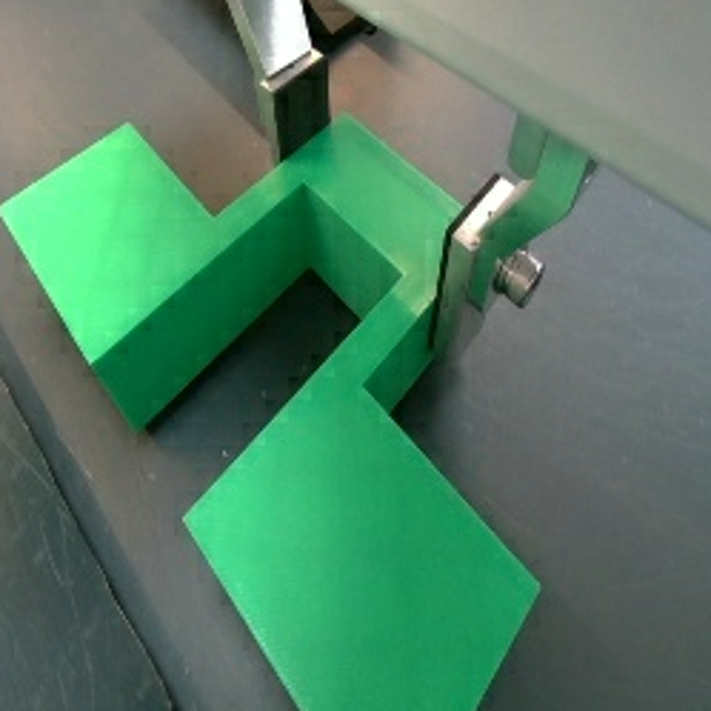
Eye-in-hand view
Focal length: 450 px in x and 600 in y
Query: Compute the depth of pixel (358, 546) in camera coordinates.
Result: In this image, the depth of pixel (358, 546) is roughly 103 mm.
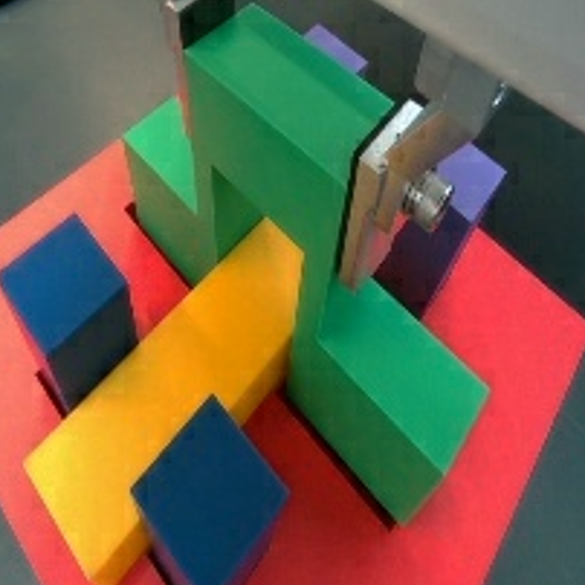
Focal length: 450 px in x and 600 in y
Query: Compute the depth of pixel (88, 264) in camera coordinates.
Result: In this image, the depth of pixel (88, 264) is roughly 142 mm.
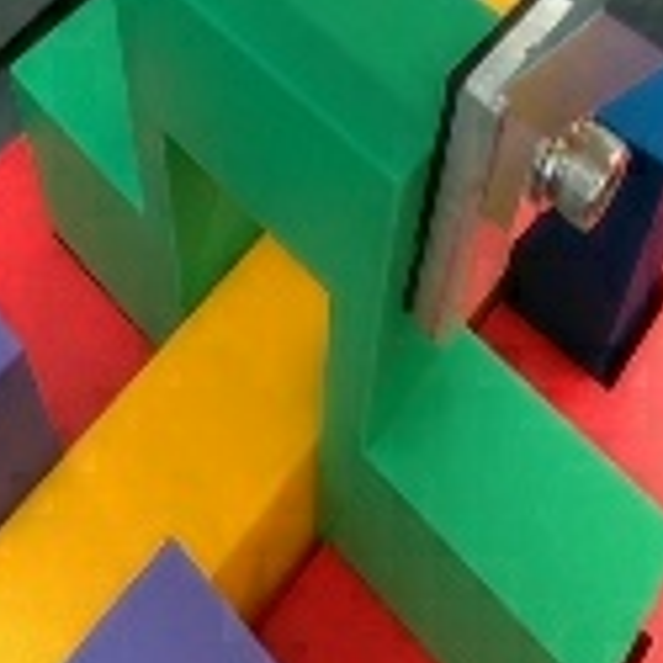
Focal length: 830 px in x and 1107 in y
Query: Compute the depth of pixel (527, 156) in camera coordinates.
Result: In this image, the depth of pixel (527, 156) is roughly 111 mm.
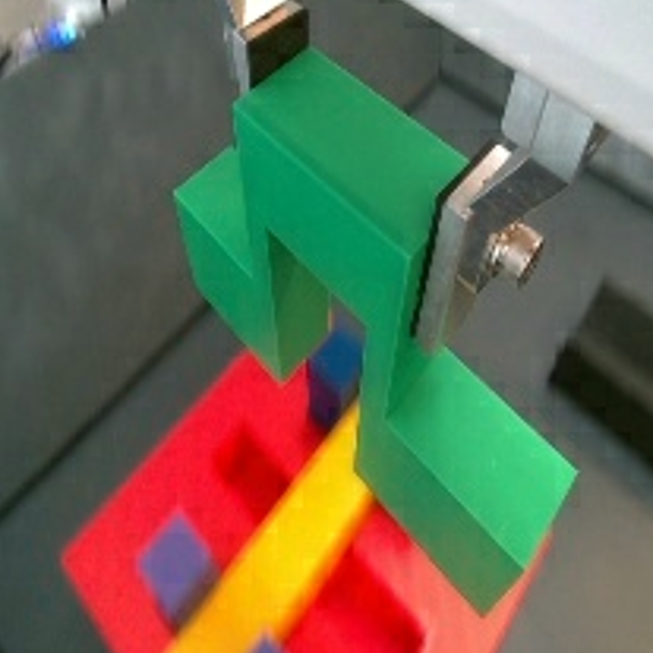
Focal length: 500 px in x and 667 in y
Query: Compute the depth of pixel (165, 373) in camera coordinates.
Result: In this image, the depth of pixel (165, 373) is roughly 444 mm.
